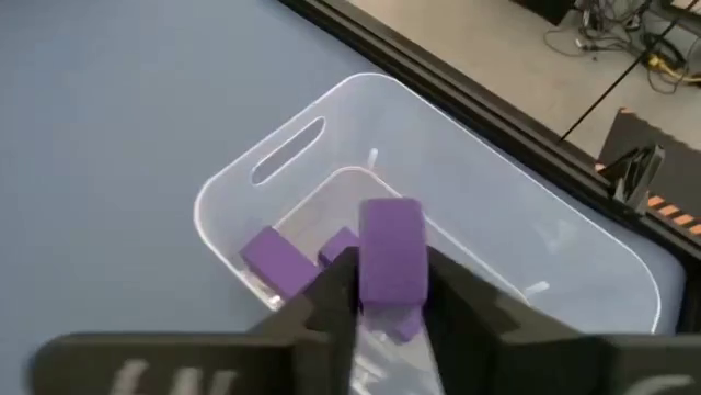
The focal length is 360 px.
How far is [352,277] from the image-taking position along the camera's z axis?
0.272 feet

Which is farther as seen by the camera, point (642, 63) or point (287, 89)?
point (642, 63)

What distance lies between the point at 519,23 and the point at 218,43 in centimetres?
208.4

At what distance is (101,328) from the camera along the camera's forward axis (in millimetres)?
194

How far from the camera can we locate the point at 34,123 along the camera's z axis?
0.806 ft

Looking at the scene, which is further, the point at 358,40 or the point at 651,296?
the point at 358,40

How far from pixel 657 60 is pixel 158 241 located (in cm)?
256.9

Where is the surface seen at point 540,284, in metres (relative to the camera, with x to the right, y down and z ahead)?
(0.124, 0.055, 0.231)

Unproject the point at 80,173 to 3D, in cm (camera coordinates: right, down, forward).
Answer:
(-18.1, -1.8, 23.4)

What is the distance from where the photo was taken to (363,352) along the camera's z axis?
208mm

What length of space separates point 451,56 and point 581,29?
898 mm

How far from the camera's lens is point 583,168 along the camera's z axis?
29.5 cm

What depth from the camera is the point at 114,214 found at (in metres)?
0.225

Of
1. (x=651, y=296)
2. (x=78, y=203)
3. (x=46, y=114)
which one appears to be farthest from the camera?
(x=46, y=114)

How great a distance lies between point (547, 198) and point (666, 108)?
2.197 meters

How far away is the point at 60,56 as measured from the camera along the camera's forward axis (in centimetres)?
27.6

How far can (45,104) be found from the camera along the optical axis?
254 mm
